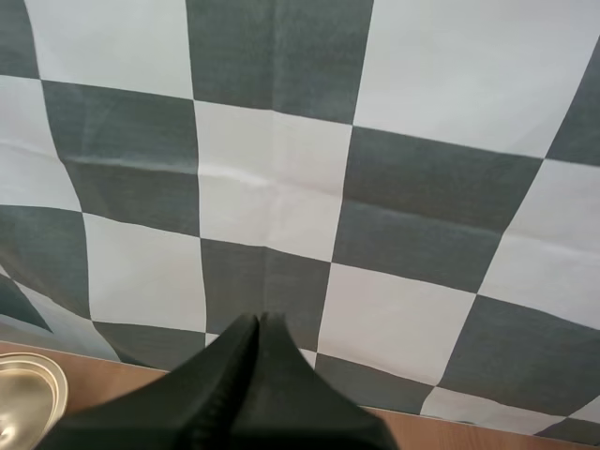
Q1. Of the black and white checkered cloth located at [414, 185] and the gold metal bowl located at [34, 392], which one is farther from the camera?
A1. gold metal bowl

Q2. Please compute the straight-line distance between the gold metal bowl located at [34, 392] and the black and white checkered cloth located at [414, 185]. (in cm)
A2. 50

